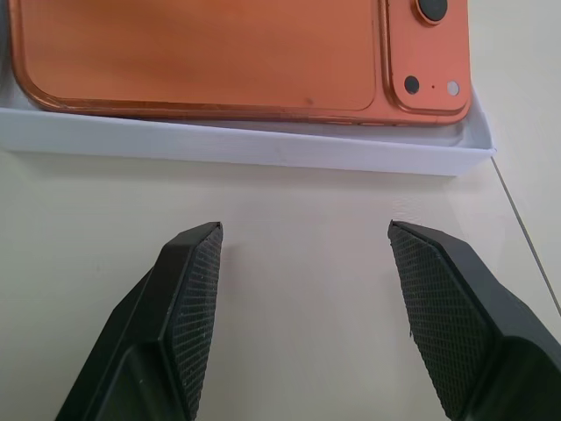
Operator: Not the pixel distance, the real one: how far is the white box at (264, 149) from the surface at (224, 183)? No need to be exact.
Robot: roughly 2cm
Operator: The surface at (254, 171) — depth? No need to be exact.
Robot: roughly 13cm
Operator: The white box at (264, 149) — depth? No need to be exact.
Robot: roughly 12cm
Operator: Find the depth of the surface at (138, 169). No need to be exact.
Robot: roughly 12cm
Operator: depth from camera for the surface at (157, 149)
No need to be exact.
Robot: roughly 11cm
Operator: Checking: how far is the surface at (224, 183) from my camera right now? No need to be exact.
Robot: roughly 12cm
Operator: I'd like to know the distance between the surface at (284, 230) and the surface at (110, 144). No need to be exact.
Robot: roughly 6cm
